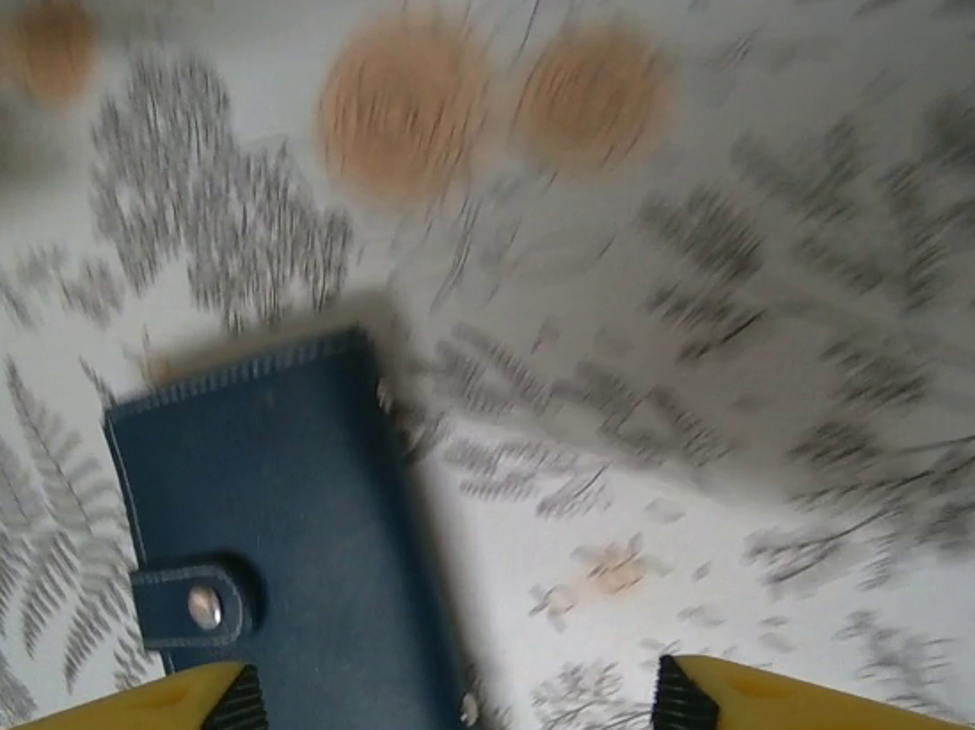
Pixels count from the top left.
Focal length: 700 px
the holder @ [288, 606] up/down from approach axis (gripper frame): Down by 0.03 meters
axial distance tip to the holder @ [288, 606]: 0.06 meters
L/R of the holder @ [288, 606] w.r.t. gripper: Left
